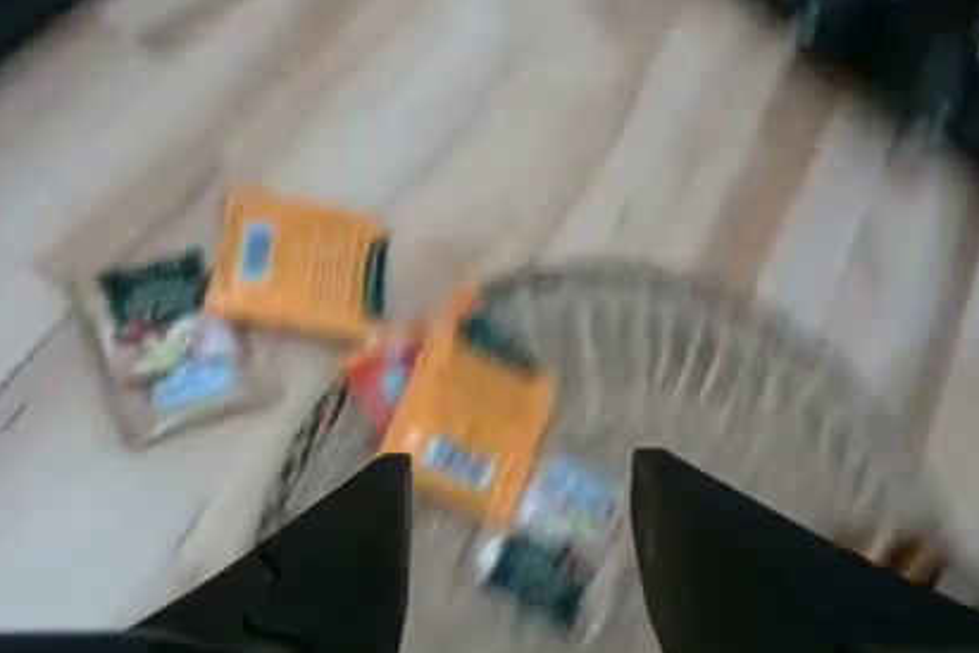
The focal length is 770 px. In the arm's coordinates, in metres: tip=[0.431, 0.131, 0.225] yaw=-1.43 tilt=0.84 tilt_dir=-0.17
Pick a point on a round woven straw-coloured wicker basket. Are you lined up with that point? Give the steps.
Round woven straw-coloured wicker basket: pixel (699, 380)
Going straight down, the gripper lands at: (303, 632)
Offset right in the image ~ 0.186 m
Offset up in the image ~ 0.125 m
Image right, in the arm's axes = (cos(yaw), sin(yaw)) = (cos(-1.43), sin(-1.43)) = (0.140, -0.990)
Image up, in the arm's axes = (-sin(yaw), cos(yaw)) = (0.990, 0.140)
Move = offset right * image right + offset up * image up = 0.186 * (0.140, -0.990) + 0.125 * (0.990, 0.140) = (0.150, -0.167) m
Target = tip + move = (0.431, 0.131) + (0.150, -0.167) = (0.581, -0.036) m
Distance to move = sqrt(0.150**2 + (-0.167)**2) = 0.224 m
Lined up (within 0.02 m)? 0.224 >= 0.02, so no
